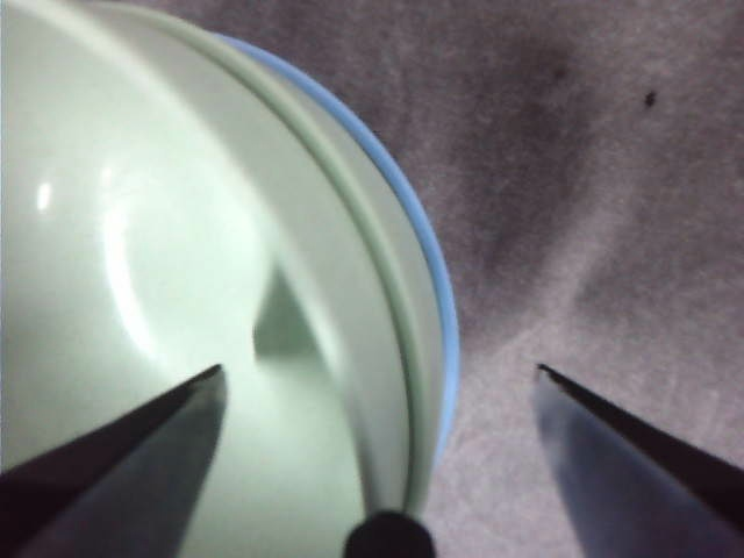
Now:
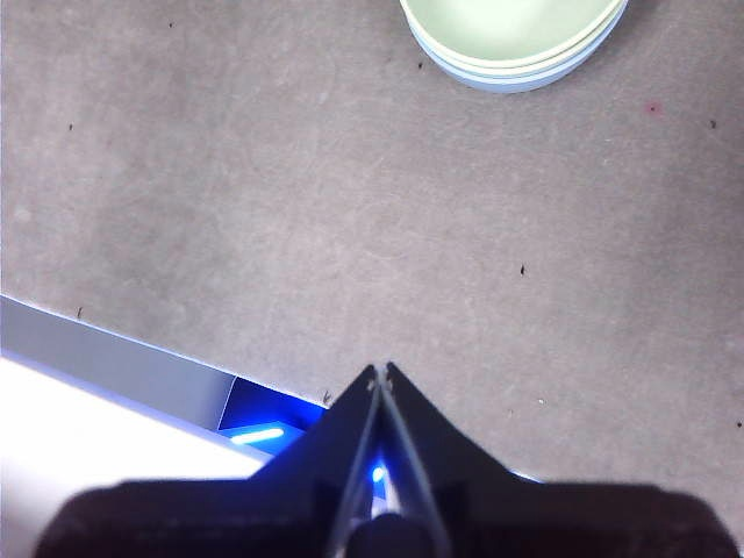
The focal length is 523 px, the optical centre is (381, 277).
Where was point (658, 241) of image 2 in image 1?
out of view
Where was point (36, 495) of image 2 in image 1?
out of view
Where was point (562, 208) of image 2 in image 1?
out of view
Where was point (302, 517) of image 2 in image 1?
on the gripper
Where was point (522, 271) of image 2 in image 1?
out of view
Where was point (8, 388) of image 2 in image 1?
out of view
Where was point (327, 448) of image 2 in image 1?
on the gripper
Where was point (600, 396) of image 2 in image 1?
out of view
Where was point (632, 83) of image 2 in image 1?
out of view
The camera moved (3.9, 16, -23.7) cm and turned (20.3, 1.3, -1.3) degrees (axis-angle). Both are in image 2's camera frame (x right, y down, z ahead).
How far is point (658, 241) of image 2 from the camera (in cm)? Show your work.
Same point in image 1: out of view, so can't triangulate
Depth: about 33.5 cm
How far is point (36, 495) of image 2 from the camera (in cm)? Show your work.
Same point in image 1: out of view, so can't triangulate
Depth: about 42.6 cm
